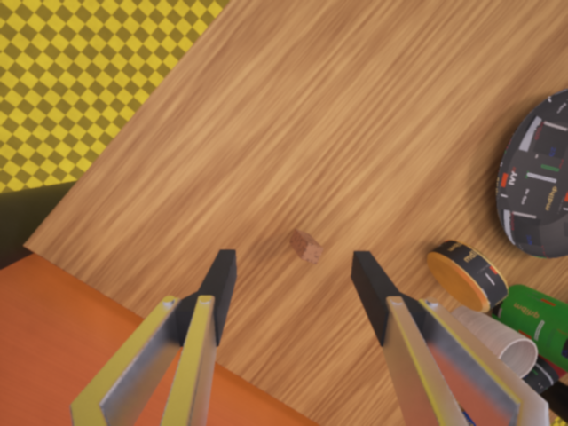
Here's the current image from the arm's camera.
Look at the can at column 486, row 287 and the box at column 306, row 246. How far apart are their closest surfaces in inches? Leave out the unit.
5.9
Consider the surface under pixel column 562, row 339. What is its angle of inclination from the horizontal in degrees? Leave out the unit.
90
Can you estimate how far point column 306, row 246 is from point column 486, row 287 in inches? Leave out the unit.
7.8
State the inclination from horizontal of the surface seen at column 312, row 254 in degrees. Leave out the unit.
0
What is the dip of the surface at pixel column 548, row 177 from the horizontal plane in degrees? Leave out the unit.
0
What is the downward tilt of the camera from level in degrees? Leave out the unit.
74
